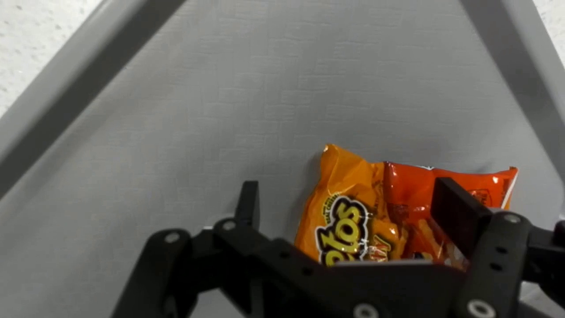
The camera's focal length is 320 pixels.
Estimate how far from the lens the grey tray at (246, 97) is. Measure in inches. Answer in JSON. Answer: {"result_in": 6.6}
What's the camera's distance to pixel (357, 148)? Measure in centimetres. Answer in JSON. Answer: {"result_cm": 18.6}
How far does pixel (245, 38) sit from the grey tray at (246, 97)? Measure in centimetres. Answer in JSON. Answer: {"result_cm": 2.9}
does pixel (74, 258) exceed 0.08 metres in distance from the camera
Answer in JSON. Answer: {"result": true}
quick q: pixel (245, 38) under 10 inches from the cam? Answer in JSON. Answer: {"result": true}
